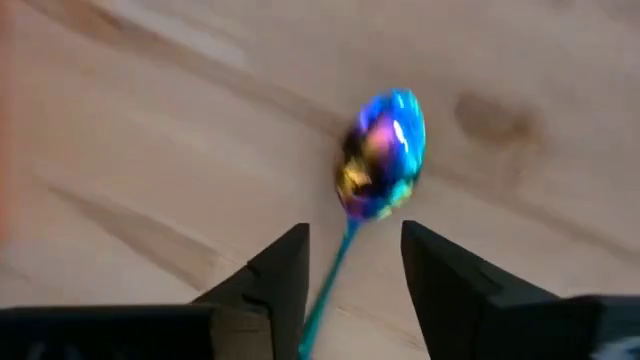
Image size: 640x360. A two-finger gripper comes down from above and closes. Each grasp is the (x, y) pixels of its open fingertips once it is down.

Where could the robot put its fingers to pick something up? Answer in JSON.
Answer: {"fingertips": [[291, 155], [477, 172]]}

